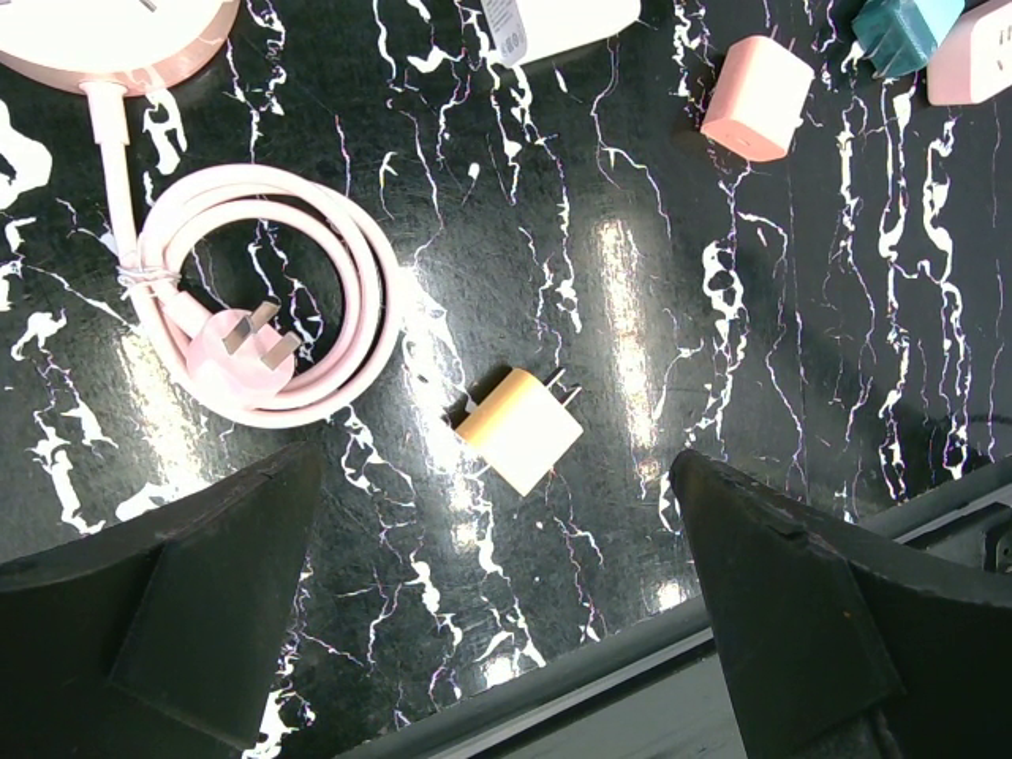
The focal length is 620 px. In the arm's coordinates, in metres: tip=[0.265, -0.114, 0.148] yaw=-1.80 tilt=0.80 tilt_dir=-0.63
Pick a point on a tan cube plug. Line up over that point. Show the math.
Tan cube plug: at (522, 427)
Going straight down, the gripper lands at: (389, 385)
Error right in the image ≈ 0.054 m
Error up in the image ≈ -0.018 m
Image right, in the arm's axes = (cos(yaw), sin(yaw)) = (cos(-1.80), sin(-1.80)) = (-0.227, -0.974)
Image up, in the arm's axes = (-sin(yaw), cos(yaw)) = (0.974, -0.227)
Move = error right * image right + error up * image up = 0.054 * (-0.227, -0.974) + (-0.018) * (0.974, -0.227) = (-0.030, -0.049) m
Target = tip + move = (0.265, -0.114) + (-0.030, -0.049) = (0.235, -0.163) m
Length of the move = sqrt((-0.030)^2 + (-0.049)^2) = 0.057 m
Lined up before the move (within 0.02 m)? 0.057 >= 0.02, so no
